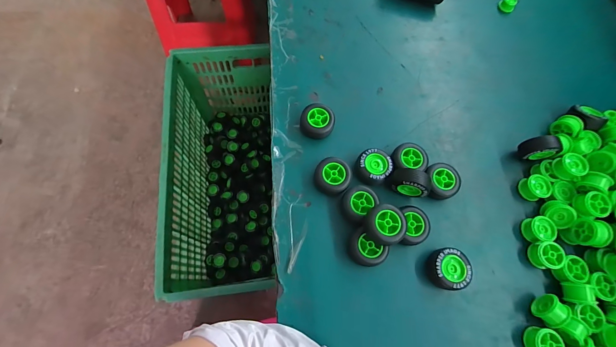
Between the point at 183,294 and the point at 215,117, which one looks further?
the point at 215,117

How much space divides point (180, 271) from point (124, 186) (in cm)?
52.9

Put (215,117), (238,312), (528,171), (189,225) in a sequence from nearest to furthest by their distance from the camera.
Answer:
(528,171), (189,225), (238,312), (215,117)

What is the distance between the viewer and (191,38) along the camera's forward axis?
1.032 m

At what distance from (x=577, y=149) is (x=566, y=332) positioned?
0.773ft

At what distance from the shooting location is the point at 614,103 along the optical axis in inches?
17.98

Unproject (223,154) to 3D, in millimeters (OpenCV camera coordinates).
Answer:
(-304, -68, 1040)

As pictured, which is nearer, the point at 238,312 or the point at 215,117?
the point at 238,312

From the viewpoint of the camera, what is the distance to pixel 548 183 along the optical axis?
0.391 metres

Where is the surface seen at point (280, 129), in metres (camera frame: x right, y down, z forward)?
(-0.041, -0.065, 0.422)

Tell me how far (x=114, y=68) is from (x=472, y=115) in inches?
52.27

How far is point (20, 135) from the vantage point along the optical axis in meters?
1.067

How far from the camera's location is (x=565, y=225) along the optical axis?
1.212 feet

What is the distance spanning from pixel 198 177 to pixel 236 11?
55.6 centimetres

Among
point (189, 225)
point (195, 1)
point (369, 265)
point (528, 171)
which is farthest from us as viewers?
point (195, 1)

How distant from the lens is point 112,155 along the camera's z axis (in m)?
1.073

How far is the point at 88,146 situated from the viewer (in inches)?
42.48

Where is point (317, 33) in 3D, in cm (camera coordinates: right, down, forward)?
(1.6, -23.5, 48.6)

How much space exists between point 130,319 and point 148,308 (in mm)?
57

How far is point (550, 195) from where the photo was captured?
39.0 cm

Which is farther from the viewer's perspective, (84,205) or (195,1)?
(195,1)

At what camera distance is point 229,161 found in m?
1.032

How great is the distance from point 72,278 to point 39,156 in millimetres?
474
